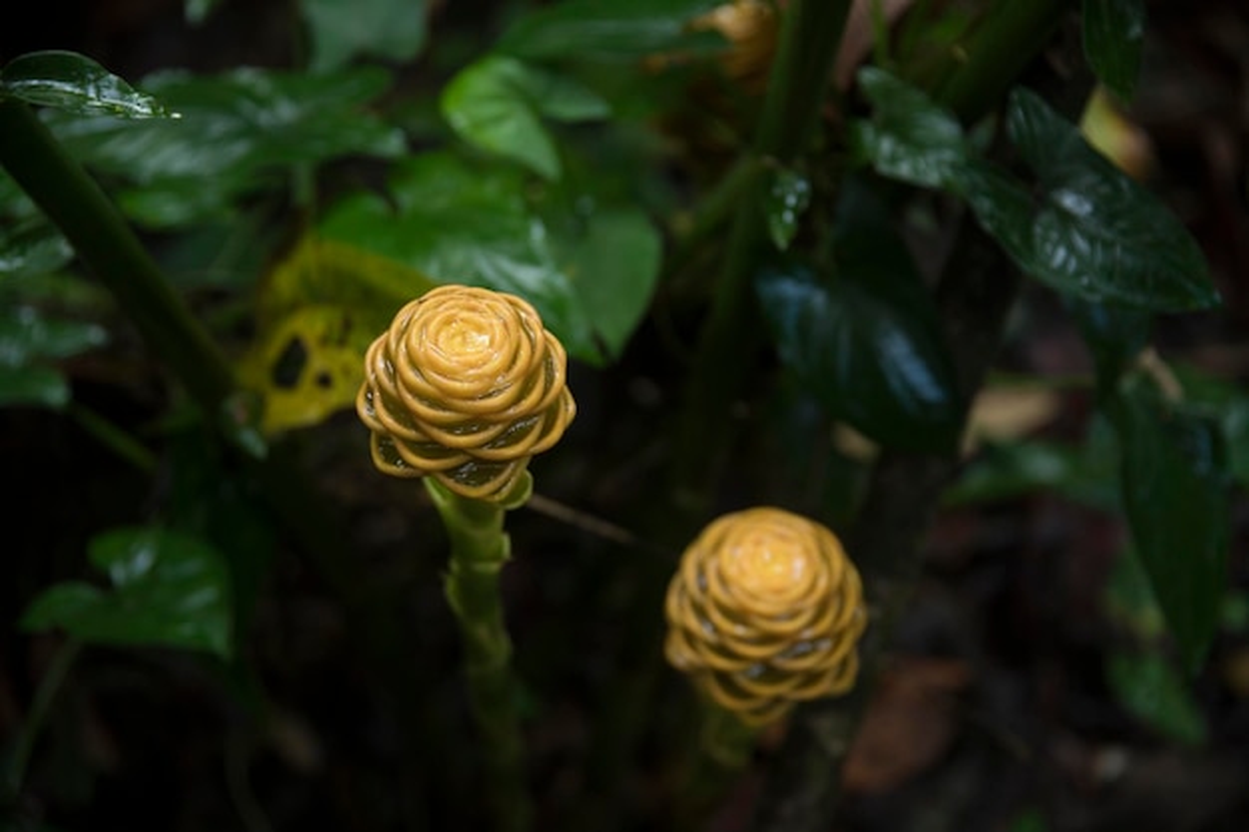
Please tell me whether the glossy leaf at pixel (232, 136) or the smaller yellow bloom at pixel (765, 613) is farther from the camera.
the glossy leaf
Compute the depth of pixel (739, 615) in camera coordinates. Round it.
67 cm
Estimate depth: pixel (825, 314). Round it.
73 cm
So how far is the glossy leaf at pixel (232, 136) from the smaller yellow bloom at pixel (765, 613)? Round it.
32 cm
How far do you reckon pixel (825, 314) is from pixel (1088, 190)? Round it.
12 cm
Could you check if pixel (1088, 190) is closer to the camera than 100 cm? Answer yes or no.
yes
Would you say pixel (793, 84) sits under 150 cm away from the camera? Answer yes or no.
yes
